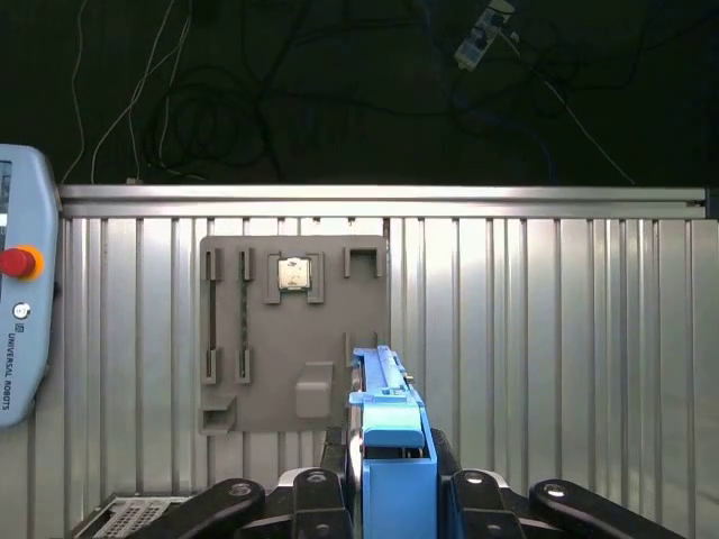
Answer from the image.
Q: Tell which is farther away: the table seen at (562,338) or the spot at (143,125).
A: spot at (143,125)
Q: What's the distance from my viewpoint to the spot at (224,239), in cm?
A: 48.9
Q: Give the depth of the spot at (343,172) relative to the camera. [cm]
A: 134.3
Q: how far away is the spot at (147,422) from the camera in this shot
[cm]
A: 49.5
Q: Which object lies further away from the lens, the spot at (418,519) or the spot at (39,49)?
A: spot at (39,49)
